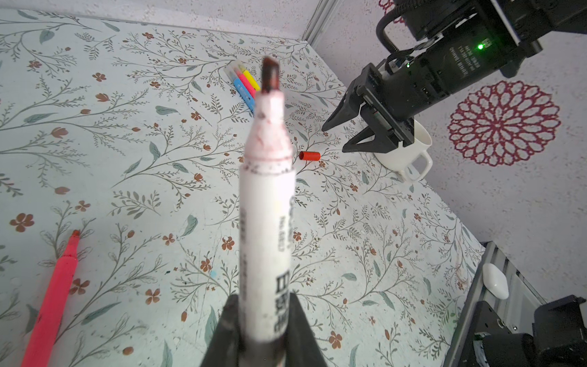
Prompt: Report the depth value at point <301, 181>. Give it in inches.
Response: About 16 in

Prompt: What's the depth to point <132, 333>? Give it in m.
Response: About 0.20 m

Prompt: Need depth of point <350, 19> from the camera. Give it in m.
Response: About 0.70 m

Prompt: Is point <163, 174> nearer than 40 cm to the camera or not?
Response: Yes

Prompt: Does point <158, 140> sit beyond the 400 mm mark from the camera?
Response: No

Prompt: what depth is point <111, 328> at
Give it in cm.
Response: About 19 cm

